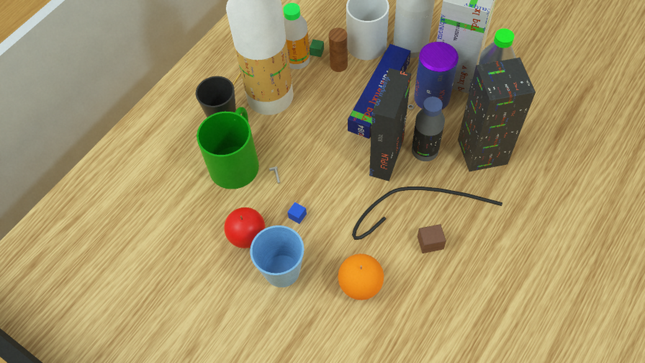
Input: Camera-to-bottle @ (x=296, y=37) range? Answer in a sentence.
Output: The camera is separated from the bottle @ (x=296, y=37) by 1.192 meters.
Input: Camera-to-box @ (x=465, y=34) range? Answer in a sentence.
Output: The camera is separated from the box @ (x=465, y=34) by 1.102 meters.
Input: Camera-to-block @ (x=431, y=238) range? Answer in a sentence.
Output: The camera is separated from the block @ (x=431, y=238) by 1.044 meters.
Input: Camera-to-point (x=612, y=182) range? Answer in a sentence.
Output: The camera is separated from point (x=612, y=182) by 1.118 meters.
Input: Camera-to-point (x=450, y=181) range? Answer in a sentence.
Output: The camera is separated from point (x=450, y=181) by 1.133 meters.
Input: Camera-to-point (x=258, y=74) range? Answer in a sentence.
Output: The camera is separated from point (x=258, y=74) by 1.118 meters.
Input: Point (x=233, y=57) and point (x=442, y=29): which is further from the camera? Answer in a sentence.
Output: In this photo, of point (x=233, y=57) and point (x=442, y=29), the more distant one is point (x=233, y=57).
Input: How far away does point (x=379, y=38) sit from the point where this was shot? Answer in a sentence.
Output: The distance from the camera to point (x=379, y=38) is 1.230 meters.
